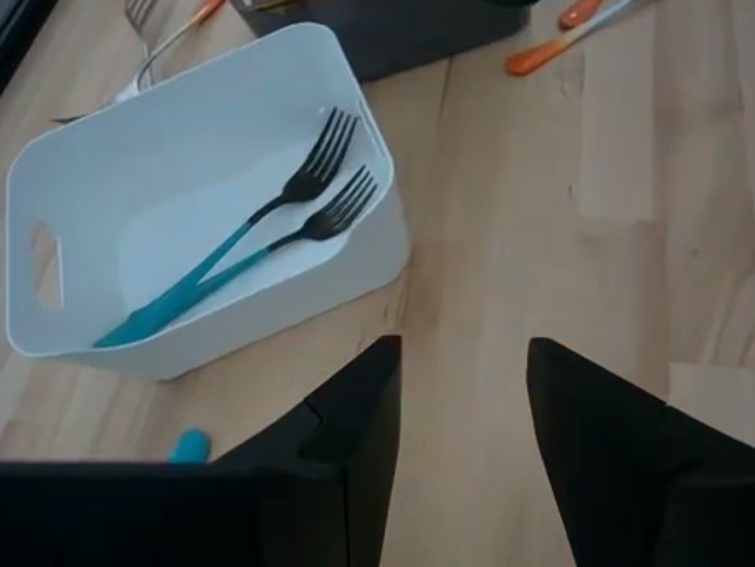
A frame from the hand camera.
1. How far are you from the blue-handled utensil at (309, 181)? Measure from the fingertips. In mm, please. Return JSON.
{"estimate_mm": 258}
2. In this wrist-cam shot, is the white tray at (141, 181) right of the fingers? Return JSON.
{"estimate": false}
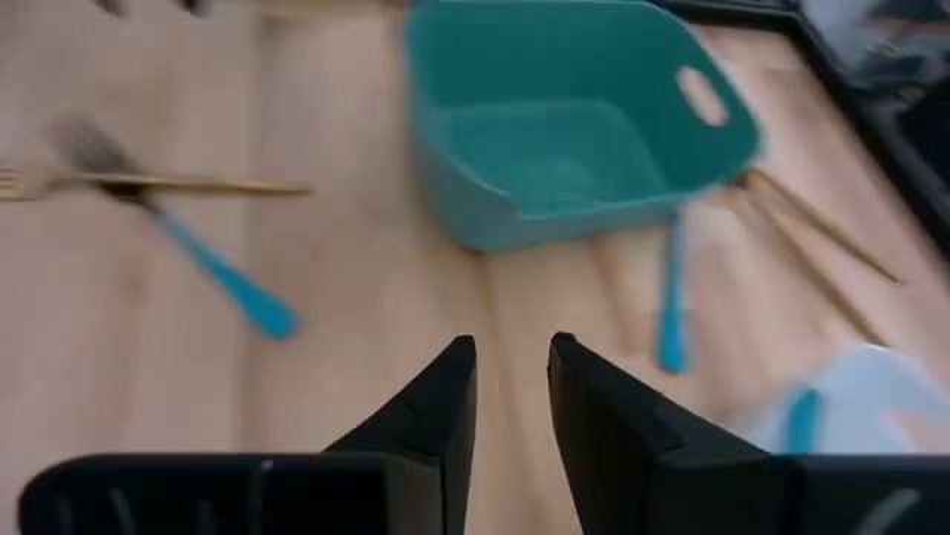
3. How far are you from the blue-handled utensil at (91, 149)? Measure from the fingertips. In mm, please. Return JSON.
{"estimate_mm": 295}
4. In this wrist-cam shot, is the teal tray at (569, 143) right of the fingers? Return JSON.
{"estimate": true}
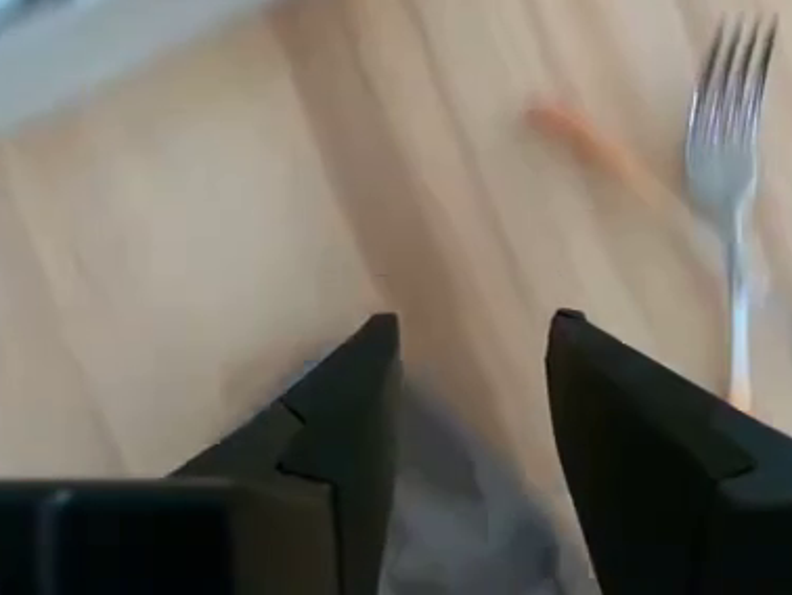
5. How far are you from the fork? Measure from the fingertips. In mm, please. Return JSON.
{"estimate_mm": 195}
